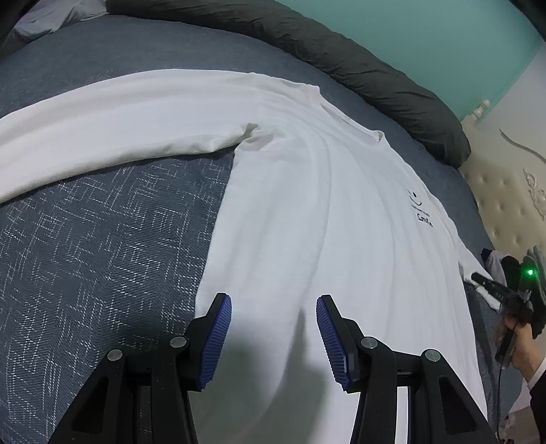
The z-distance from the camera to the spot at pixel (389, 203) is 28.7 cm.
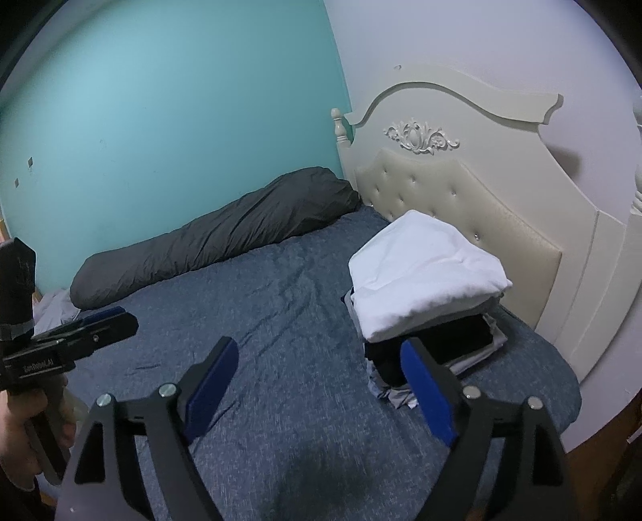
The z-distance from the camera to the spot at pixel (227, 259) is 114.8 cm.
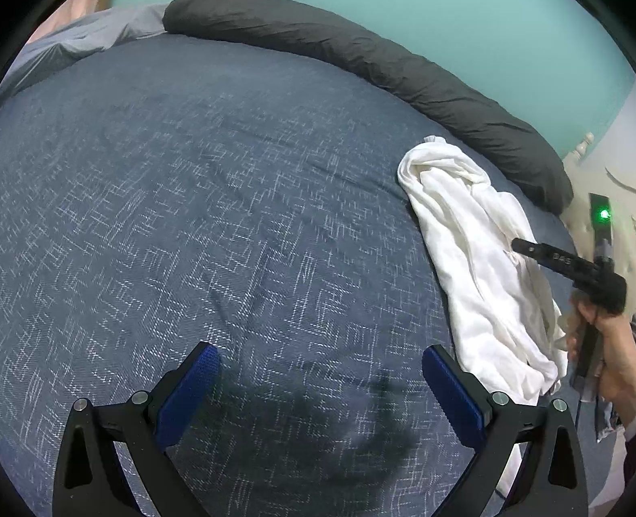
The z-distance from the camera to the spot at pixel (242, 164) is 22.4 cm.
